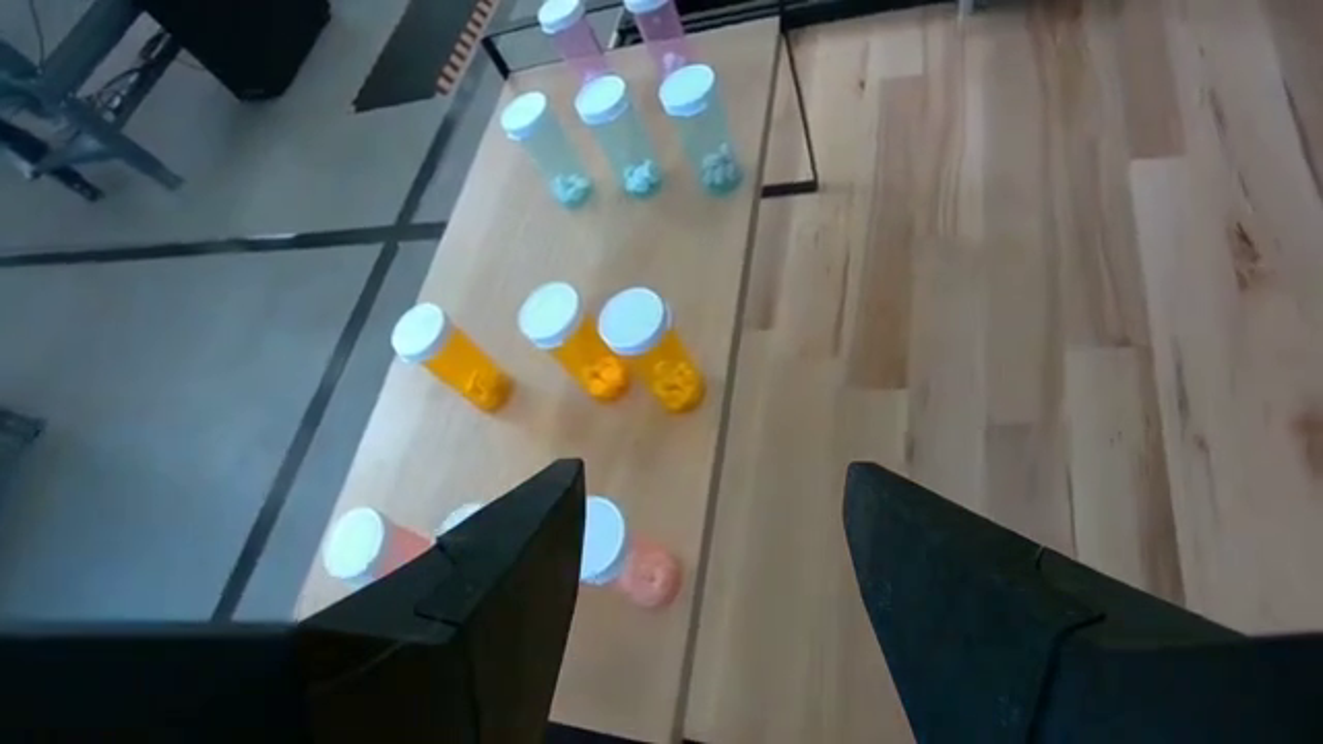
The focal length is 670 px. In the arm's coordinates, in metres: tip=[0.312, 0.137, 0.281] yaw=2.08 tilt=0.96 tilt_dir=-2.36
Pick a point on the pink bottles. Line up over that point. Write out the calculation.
Pink bottles: pixel (619, 556)
Where the gripper would land: (895, 699)
Error right in the picture: about -0.062 m
Error up in the picture: about 0.022 m
Picture right, in the arm's axes = (cos(yaw), sin(yaw)) = (cos(2.08), sin(2.08)) = (-0.487, 0.873)
Picture up, in the arm's axes = (-sin(yaw), cos(yaw)) = (-0.873, -0.487)
Move = error right * picture right + error up * picture up = -0.062 * (-0.487, 0.873) + 0.022 * (-0.873, -0.487) = (0.011, -0.065) m
Target = tip + move = (0.312, 0.137) + (0.011, -0.065) = (0.323, 0.072) m
Distance to move = sqrt(0.011^2 + (-0.065)^2) = 0.066 m
Lined up before the move (within 0.02 m)? 0.066 >= 0.02, so no
